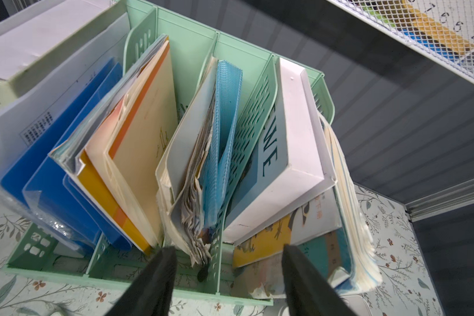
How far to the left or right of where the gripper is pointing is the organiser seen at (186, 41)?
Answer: left by 2.1 in
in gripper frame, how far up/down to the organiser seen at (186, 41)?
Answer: up by 3.4 in
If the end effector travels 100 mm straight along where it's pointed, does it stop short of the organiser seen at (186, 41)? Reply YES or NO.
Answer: YES
